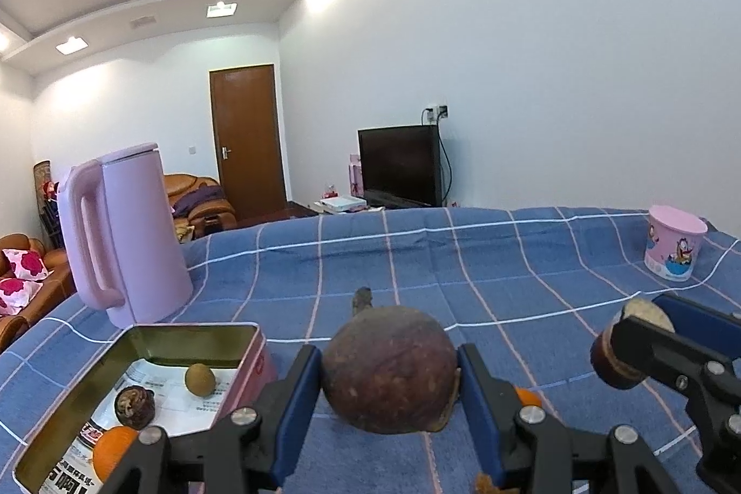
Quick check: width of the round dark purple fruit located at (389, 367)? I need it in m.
0.045 meters.
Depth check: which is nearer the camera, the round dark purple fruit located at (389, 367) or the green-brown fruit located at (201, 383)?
The round dark purple fruit.
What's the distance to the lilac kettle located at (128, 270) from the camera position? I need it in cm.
30.0 centimeters.
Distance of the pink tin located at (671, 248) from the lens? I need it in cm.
32.9 centimeters.
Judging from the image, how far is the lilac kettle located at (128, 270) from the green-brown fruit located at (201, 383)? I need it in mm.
201 millimeters.
